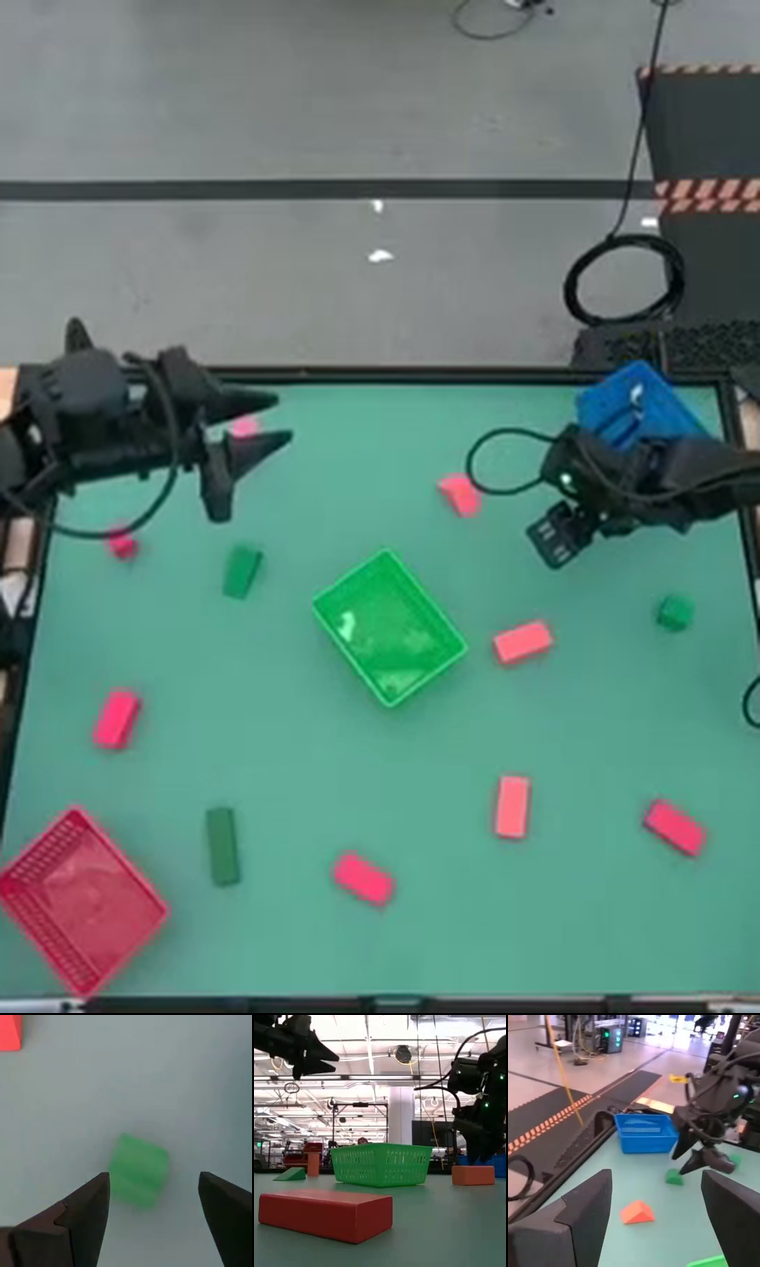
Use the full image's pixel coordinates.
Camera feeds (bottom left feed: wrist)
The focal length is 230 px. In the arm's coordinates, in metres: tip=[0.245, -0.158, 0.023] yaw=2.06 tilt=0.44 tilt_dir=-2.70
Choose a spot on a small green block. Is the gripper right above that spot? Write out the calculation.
Small green block: at (138, 1170)
Where the gripper would land: (148, 1175)
Gap right in the picture ≈ -0.006 m
Gap up in the picture ≈ 0.003 m
Picture right, in the arm's axes = (cos(yaw), sin(yaw)) = (cos(2.06), sin(2.06)) = (-0.470, 0.883)
Picture up, in the arm's axes = (-sin(yaw), cos(yaw)) = (-0.883, -0.470)
Move = gap right × picture right + gap up × picture up = -0.006 × (-0.470, 0.883) + 0.003 × (-0.883, -0.470) = (0.000, -0.007) m
Target = tip + move = (0.245, -0.158) + (0.000, -0.007) = (0.245, -0.165) m
Length of the move = √(0.000² + (-0.007)²) = 0.007 m
Lined up (within 0.02 m)? 0.007 < 0.02, so yes
